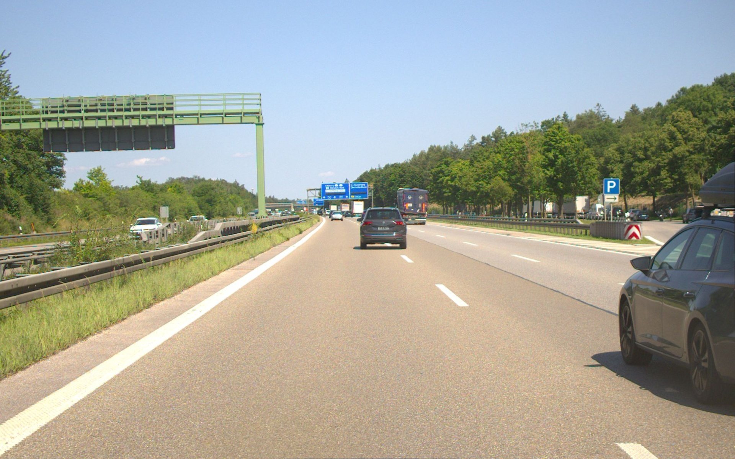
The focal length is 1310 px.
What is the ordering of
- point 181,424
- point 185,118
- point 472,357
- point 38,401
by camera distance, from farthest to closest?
point 185,118
point 472,357
point 38,401
point 181,424

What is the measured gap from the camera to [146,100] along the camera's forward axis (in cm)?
7997

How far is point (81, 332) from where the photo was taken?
14780 mm

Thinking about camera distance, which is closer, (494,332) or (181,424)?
(181,424)

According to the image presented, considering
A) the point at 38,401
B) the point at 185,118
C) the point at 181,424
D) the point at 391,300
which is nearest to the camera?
the point at 181,424

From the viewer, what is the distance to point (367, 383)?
12.1 metres

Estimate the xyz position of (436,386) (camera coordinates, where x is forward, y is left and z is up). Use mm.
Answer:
(11843, -645, -1453)

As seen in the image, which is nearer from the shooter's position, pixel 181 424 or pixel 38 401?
pixel 181 424

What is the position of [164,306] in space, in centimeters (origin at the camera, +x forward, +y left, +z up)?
(2049, 313, -126)

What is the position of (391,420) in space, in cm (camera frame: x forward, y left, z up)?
(993, -20, -148)

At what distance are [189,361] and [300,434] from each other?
469 centimetres

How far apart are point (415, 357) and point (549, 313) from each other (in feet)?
20.8

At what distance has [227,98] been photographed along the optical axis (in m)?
79.8

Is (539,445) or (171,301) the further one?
(171,301)

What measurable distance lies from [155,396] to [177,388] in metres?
0.54

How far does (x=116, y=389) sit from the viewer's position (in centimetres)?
1160

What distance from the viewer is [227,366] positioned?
1332 cm

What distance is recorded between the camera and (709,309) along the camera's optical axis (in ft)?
32.8

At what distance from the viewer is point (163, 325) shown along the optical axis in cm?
1811

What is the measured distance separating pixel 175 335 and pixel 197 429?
23.9ft

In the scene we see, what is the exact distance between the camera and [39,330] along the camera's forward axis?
1393 cm

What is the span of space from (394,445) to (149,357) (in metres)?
5.82

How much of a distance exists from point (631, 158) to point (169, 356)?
5854 centimetres
